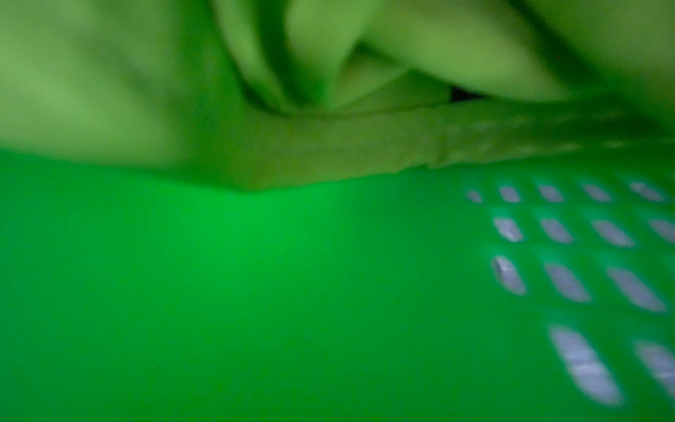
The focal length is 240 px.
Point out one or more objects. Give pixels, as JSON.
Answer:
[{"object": "green basket", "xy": [256, 292]}]

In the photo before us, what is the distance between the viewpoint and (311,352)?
0.108m

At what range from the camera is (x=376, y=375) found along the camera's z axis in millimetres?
98

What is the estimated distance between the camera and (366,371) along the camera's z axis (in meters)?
0.099
